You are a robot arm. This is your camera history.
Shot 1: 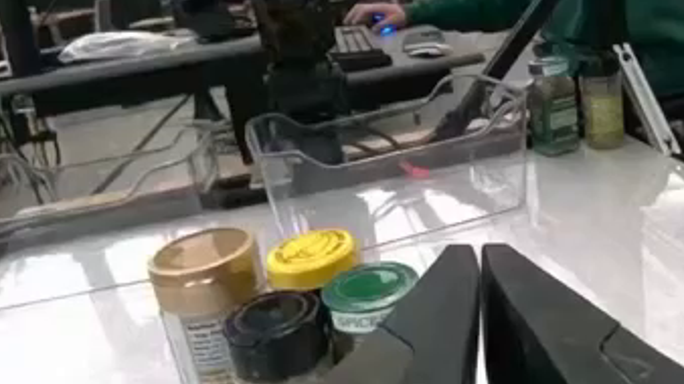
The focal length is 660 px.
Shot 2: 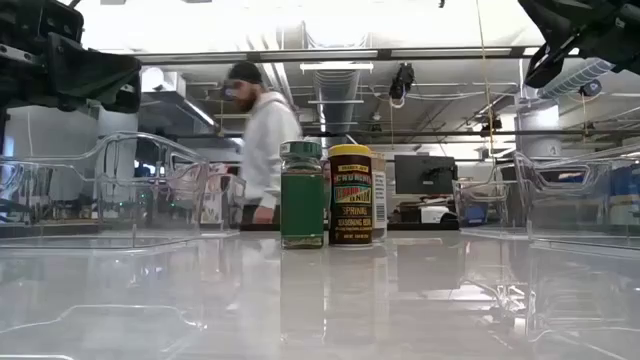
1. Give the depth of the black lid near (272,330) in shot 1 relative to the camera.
about 281 millimetres
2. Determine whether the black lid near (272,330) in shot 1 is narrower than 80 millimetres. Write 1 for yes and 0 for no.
1
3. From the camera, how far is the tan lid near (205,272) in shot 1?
about 334 millimetres
